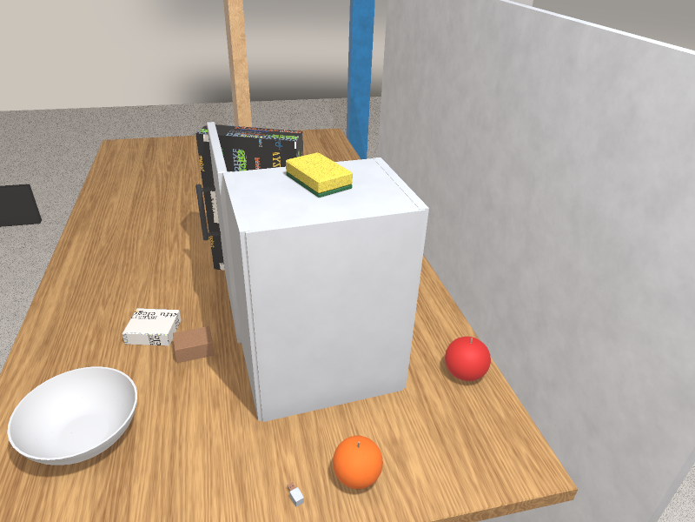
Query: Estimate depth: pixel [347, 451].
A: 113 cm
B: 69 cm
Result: B
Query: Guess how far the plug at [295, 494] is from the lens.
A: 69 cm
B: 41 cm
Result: A
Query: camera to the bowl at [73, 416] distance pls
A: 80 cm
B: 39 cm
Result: A
